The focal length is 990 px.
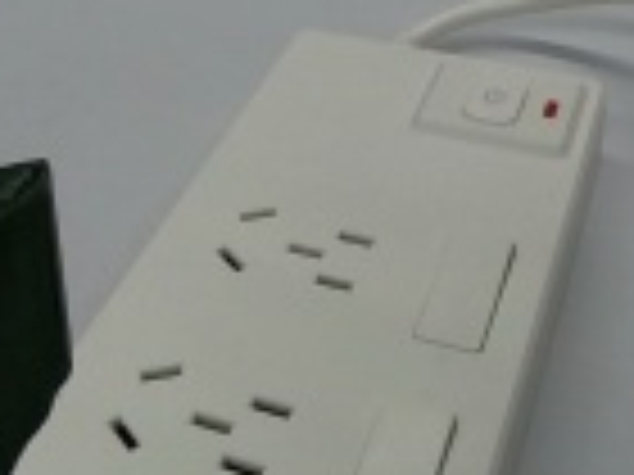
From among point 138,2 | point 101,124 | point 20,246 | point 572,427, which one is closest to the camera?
point 20,246

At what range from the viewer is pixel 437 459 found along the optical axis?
174mm

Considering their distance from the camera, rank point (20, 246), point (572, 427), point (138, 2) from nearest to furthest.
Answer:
point (20, 246)
point (572, 427)
point (138, 2)

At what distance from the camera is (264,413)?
0.184 meters

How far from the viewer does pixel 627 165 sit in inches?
10.01

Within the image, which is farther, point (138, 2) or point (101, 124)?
point (138, 2)

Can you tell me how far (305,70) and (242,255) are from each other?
0.064m

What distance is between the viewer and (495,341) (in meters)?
0.190

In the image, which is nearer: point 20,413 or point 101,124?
point 20,413

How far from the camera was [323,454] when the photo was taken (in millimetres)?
178

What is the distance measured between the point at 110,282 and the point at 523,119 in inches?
4.15

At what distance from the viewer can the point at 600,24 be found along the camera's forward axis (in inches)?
11.63

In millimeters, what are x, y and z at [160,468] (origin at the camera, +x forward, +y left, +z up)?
(179, 26, -40)

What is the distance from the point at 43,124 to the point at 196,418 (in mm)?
132

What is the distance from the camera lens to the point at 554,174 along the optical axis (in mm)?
219

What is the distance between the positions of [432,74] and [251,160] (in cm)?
5.2

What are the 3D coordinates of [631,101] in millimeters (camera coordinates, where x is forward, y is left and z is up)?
(271, -90, 38)

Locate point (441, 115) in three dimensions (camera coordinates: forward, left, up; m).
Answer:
(0.234, -0.030, 0.029)

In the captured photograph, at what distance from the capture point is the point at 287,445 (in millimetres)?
180

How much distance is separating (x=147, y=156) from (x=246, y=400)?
0.105 m

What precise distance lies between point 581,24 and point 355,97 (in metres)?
0.095

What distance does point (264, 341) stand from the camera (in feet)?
0.640
